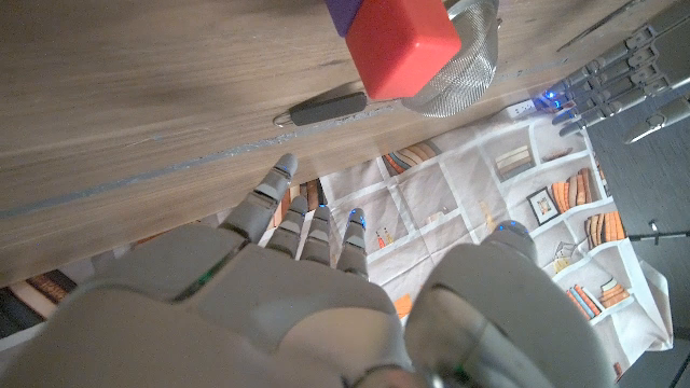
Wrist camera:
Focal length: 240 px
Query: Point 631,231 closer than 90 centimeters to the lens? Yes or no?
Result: no
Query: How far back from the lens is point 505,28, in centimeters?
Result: About 30.8 centimeters from the camera.
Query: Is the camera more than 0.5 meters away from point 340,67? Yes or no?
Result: no
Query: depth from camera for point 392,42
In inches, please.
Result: That's 4.6 inches.
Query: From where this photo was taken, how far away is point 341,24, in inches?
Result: I'd say 5.4 inches.
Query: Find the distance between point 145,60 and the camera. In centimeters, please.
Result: I'd say 15.4 centimeters.
